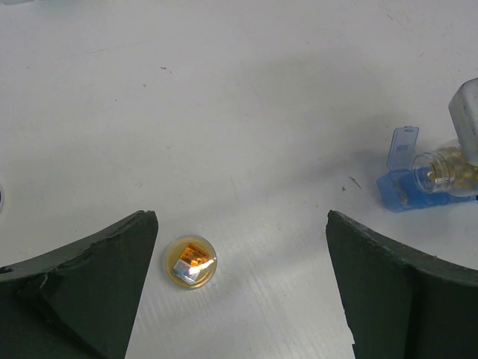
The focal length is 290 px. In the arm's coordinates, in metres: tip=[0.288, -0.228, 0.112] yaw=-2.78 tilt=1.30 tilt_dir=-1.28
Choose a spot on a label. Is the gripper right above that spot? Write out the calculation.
Label: at (190, 262)
Going straight down, the gripper lands at: (214, 247)
Error right in the image: about -0.017 m
Error up in the image: about -0.012 m
Image right, in the arm's axes = (cos(yaw), sin(yaw)) = (cos(-2.78), sin(-2.78)) = (-0.935, -0.354)
Image up, in the arm's axes = (-sin(yaw), cos(yaw)) = (0.354, -0.935)
Move = error right * image right + error up * image up = -0.017 * (-0.935, -0.354) + (-0.012) * (0.354, -0.935) = (0.012, 0.017) m
Goal = tip + move = (0.288, -0.228) + (0.012, 0.017) = (0.300, -0.211) m
Distance to move = sqrt(0.012^2 + 0.017^2) = 0.021 m
Lined up (within 0.02 m)? 0.021 >= 0.02, so no
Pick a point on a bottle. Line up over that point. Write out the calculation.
Bottle: at (448, 169)
Going straight down, the gripper lands at: (214, 247)
Error right in the image: about 0.187 m
Error up in the image: about 0.065 m
Image right, in the arm's axes = (cos(yaw), sin(yaw)) = (cos(-2.78), sin(-2.78)) = (-0.935, -0.354)
Image up, in the arm's axes = (-sin(yaw), cos(yaw)) = (0.354, -0.935)
Move = error right * image right + error up * image up = 0.187 * (-0.935, -0.354) + 0.065 * (0.354, -0.935) = (-0.152, -0.127) m
Goal = tip + move = (0.288, -0.228) + (-0.152, -0.127) = (0.136, -0.355) m
Distance to move = sqrt((-0.152)^2 + (-0.127)^2) = 0.198 m
Lined up before the move (within 0.02 m)? 0.198 >= 0.02, so no
